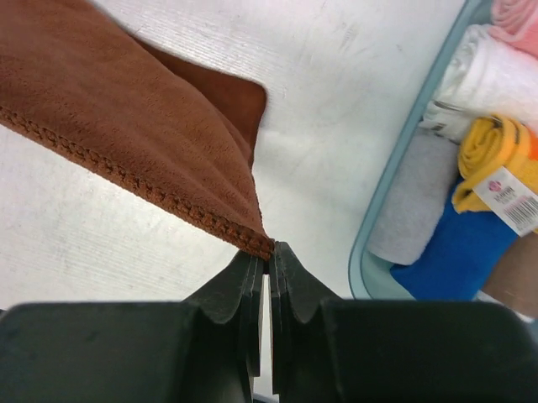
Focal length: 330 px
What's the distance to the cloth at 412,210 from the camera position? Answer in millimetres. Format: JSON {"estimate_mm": 323}
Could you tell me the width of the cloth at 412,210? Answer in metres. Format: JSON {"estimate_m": 0.056}
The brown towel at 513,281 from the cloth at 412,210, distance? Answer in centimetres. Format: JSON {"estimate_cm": 12.6}
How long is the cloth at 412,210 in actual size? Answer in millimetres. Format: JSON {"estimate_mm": 128}
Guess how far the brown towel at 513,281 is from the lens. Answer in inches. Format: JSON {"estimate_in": 12.9}
